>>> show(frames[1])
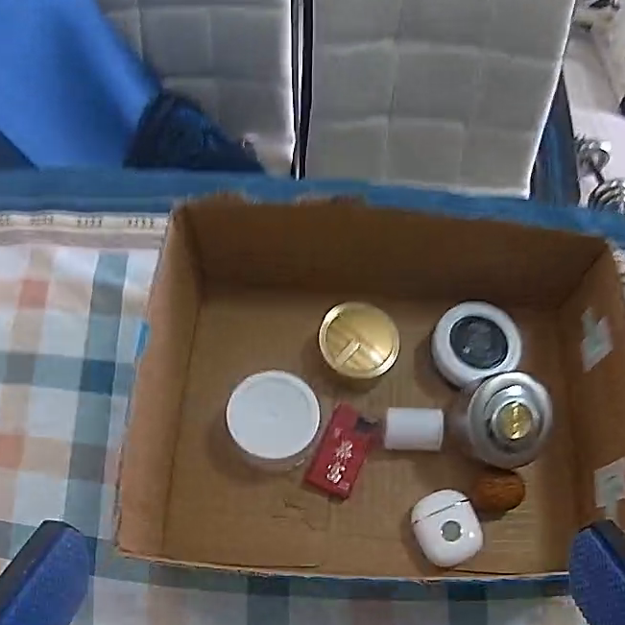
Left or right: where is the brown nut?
right

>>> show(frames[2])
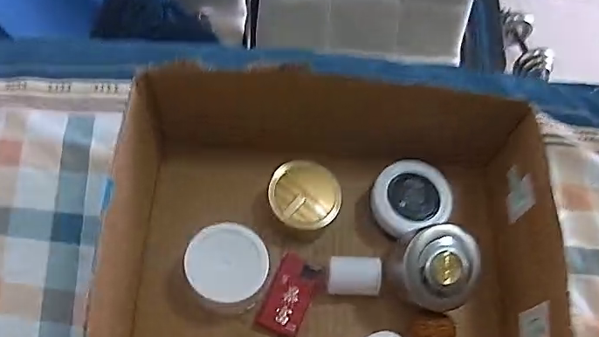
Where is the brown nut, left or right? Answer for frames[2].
right

